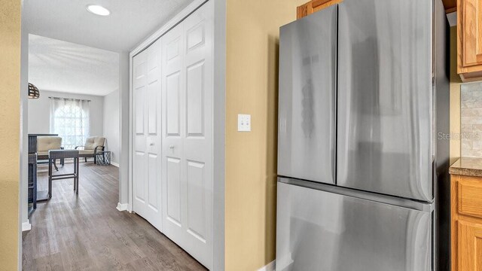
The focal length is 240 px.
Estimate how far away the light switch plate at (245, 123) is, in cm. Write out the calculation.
Opposite edges: (244, 113), (244, 131)
Real size ≈ 11.7 cm
Size in pixels = 131 - 113 = 18 px
Depth = focal length × real size / size in pixels = 240 × 11.7 / 18 = 156.0 cm
